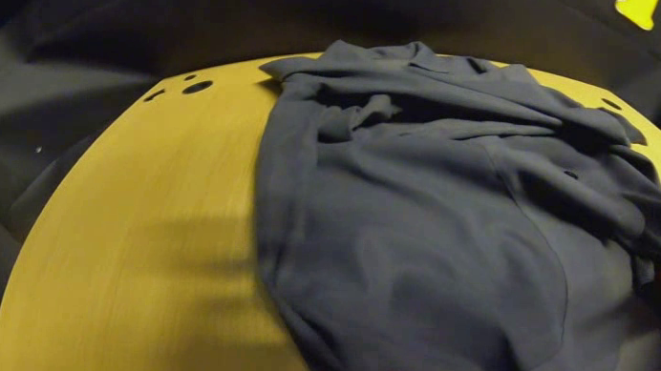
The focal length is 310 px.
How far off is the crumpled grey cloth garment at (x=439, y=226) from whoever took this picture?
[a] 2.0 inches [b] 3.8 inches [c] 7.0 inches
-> [c] 7.0 inches
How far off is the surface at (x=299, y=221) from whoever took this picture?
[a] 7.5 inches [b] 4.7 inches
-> [a] 7.5 inches
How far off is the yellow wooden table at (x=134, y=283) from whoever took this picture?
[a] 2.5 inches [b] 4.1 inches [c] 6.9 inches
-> [c] 6.9 inches
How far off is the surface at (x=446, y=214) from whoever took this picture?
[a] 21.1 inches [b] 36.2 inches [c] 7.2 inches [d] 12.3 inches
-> [c] 7.2 inches
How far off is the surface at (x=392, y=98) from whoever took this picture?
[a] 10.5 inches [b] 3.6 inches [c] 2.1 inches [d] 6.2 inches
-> [a] 10.5 inches
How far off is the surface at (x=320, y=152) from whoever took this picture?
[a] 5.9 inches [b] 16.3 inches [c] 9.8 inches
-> [c] 9.8 inches
